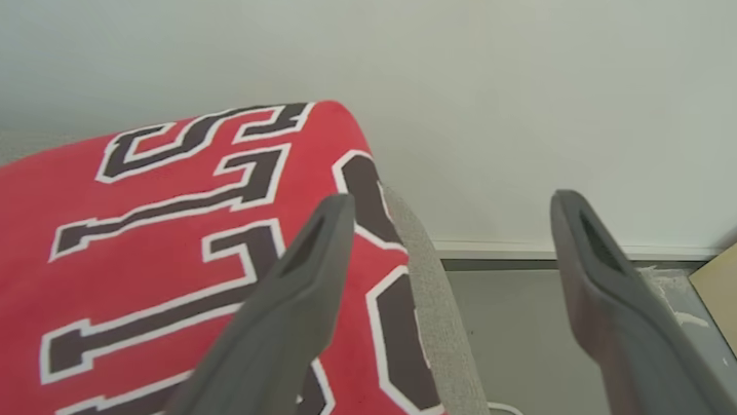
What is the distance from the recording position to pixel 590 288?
0.268 feet

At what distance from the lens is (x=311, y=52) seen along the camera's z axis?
440mm

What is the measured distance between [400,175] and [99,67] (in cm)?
30.7

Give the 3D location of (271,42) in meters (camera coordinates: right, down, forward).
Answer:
(-0.079, -0.136, 0.425)

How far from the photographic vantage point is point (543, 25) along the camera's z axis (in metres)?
0.45

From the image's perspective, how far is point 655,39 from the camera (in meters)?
0.46

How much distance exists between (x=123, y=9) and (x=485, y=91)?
322mm

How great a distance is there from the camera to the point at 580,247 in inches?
3.50

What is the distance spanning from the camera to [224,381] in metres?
0.07

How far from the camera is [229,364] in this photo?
7.5 centimetres

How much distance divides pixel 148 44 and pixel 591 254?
0.41m

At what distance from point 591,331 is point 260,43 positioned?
0.40 metres

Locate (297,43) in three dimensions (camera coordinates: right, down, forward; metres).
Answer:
(-0.060, -0.138, 0.431)

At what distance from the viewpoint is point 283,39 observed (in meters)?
0.42

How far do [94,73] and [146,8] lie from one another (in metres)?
0.07

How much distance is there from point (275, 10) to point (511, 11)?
0.678 feet

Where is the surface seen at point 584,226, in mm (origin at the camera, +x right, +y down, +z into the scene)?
(42, 4, 94)

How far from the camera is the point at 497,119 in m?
0.54
